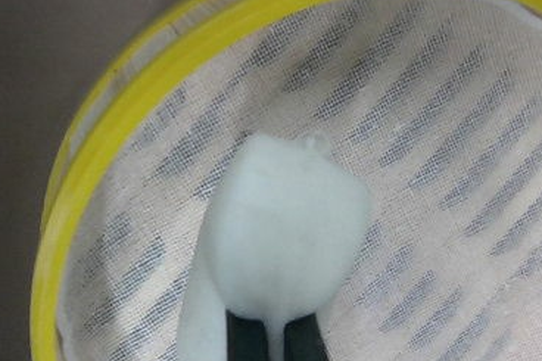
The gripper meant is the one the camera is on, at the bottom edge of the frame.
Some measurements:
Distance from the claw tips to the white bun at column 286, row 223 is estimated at 34 millimeters.
